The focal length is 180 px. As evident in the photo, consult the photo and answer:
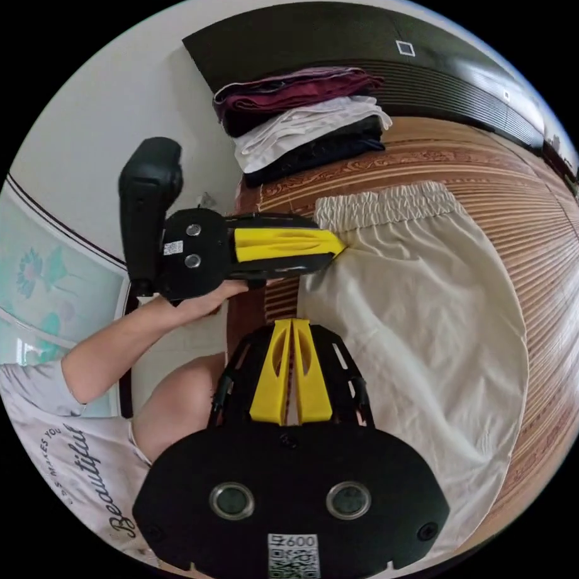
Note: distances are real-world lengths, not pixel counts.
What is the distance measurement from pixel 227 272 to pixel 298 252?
0.200 feet

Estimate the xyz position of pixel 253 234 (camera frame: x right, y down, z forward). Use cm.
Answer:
(-2.9, -4.5, 13.9)

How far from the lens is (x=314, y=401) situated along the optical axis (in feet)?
0.196

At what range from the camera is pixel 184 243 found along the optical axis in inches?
4.63

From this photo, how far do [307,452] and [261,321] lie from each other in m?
0.174

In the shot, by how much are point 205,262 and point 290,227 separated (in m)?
0.077

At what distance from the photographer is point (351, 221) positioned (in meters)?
0.186

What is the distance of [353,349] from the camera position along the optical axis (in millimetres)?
142

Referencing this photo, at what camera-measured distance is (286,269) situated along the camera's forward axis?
0.143m

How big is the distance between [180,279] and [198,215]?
54 millimetres

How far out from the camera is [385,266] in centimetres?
15.7

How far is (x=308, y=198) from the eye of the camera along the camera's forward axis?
246 millimetres

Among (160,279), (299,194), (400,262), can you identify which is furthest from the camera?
(299,194)

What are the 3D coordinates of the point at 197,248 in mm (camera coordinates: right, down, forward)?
(-68, -31, 120)

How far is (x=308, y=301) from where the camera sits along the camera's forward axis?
180mm

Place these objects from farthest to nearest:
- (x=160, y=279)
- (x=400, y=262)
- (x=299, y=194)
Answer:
(x=299, y=194)
(x=400, y=262)
(x=160, y=279)

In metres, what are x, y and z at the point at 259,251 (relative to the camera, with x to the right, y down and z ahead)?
(-0.024, -0.030, 0.137)

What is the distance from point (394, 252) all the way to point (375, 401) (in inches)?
5.54

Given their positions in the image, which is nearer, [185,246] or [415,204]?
[185,246]

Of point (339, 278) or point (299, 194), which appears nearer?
point (339, 278)

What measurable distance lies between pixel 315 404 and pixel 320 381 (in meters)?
0.011

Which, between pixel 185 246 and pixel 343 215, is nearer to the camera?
pixel 185 246

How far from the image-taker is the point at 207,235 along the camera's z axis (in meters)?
0.125
